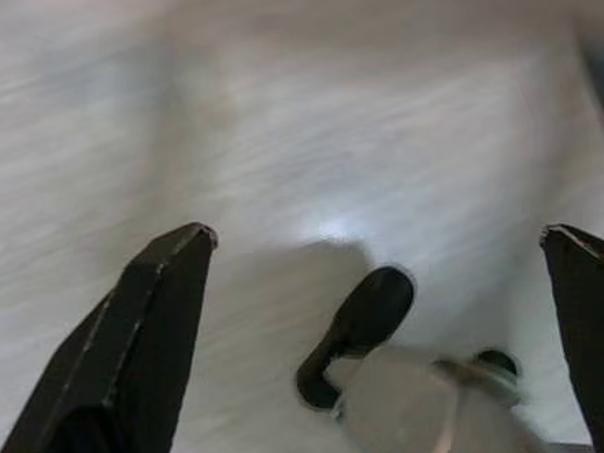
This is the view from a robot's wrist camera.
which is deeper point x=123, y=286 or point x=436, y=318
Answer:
point x=436, y=318
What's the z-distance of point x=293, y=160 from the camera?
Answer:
60.9 cm
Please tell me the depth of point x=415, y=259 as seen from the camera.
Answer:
61.6 cm
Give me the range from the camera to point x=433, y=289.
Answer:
61.9 cm
